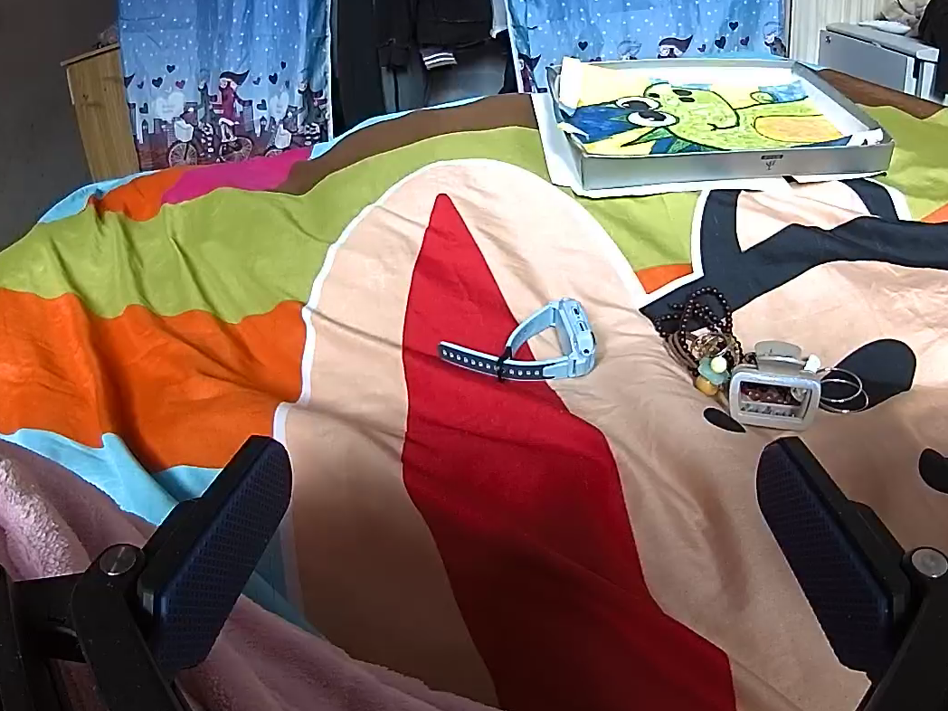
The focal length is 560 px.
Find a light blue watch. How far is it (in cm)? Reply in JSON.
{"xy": [563, 314], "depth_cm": 39.3}
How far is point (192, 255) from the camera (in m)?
0.506
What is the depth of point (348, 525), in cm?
24.8
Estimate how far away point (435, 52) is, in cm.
125.5
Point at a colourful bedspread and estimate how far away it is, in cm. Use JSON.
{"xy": [568, 555], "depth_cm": 22.9}
